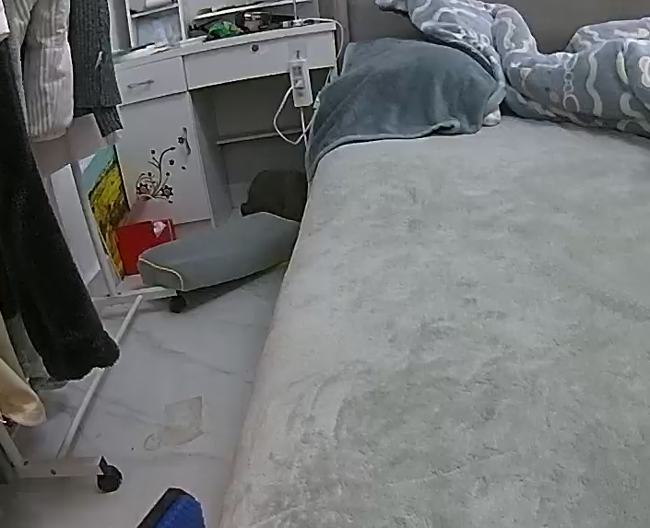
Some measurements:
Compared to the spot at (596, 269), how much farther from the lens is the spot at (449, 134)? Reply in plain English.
The difference in camera distance, the spot at (449, 134) minus the spot at (596, 269), is 0.56 m.
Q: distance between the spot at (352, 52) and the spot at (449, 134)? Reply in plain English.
The straight-line distance between the spot at (352, 52) and the spot at (449, 134) is 0.62 m.
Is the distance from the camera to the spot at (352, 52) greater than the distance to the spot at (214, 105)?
No
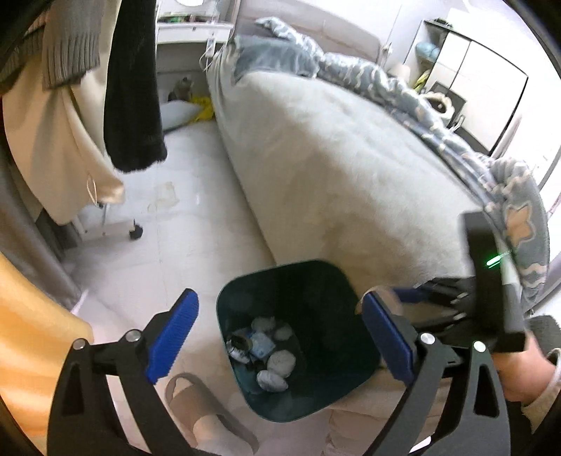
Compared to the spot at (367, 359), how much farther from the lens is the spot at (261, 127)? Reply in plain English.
The difference in camera distance, the spot at (261, 127) minus the spot at (367, 359), is 0.29 m.
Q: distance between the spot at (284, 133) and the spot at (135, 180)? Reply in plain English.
The straight-line distance between the spot at (284, 133) and the spot at (135, 180) is 0.67 m.
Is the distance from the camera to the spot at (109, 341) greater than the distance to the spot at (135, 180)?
No
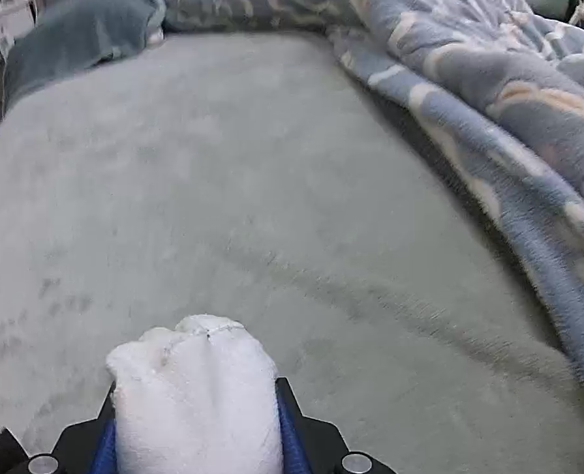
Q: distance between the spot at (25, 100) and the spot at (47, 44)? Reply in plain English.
The straight-line distance between the spot at (25, 100) and the spot at (47, 44) is 0.20 m.
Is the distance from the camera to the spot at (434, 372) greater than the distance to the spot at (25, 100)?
No
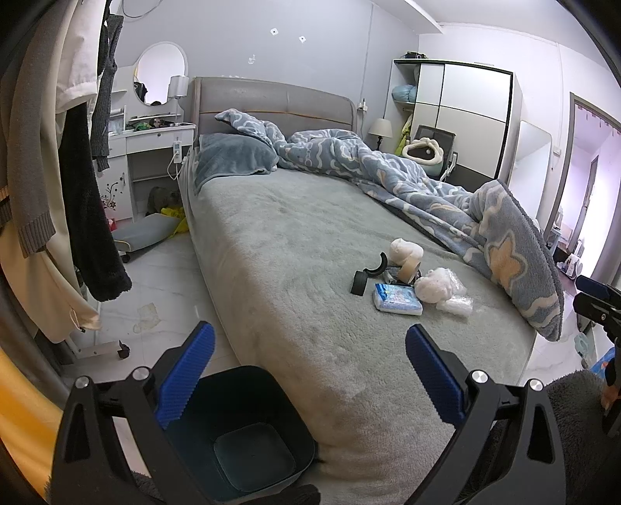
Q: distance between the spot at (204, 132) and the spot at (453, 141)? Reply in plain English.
The straight-line distance between the spot at (204, 132) and the spot at (453, 141) is 2.18 m.
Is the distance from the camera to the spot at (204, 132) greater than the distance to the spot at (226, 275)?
Yes
